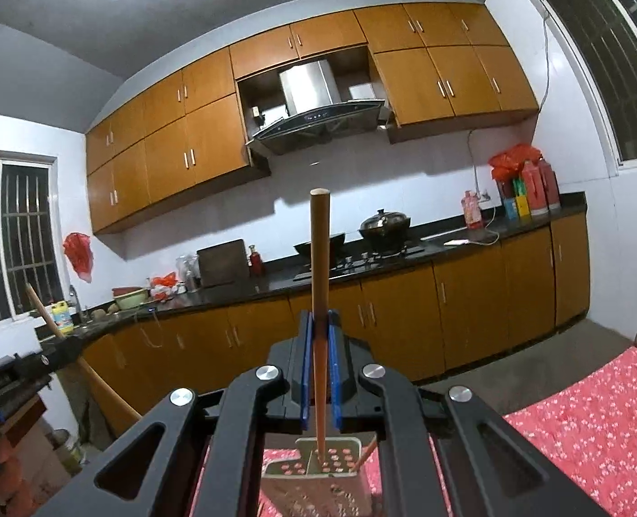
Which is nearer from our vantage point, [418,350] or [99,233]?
[418,350]

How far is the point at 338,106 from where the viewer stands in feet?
4.571

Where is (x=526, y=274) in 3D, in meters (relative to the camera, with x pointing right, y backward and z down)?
(1.163, -1.241, 0.100)

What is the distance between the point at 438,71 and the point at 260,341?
1.969m

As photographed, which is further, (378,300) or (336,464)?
(378,300)

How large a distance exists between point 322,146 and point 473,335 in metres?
1.579

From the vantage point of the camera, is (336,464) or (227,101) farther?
(227,101)

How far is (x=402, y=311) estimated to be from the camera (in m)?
1.365

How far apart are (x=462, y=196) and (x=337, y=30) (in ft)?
4.790

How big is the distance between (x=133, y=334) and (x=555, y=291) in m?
2.715

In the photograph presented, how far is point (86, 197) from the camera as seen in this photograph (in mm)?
1795

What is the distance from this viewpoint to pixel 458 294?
1313mm

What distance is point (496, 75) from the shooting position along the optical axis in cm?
128.3

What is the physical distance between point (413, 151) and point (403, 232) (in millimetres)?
678

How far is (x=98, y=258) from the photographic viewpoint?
74.49 inches

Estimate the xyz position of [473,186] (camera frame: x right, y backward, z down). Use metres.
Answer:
(1.130, -1.755, -0.514)

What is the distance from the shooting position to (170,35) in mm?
1380

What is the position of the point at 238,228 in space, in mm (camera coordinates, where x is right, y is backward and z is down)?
(-604, -2029, -219)

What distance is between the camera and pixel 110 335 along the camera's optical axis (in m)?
1.346

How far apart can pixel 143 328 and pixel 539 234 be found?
254.6 cm

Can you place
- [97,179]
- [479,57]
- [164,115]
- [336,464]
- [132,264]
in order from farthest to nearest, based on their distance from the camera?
[132,264], [97,179], [164,115], [479,57], [336,464]

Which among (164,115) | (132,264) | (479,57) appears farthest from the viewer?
(132,264)

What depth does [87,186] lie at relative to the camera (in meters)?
1.796
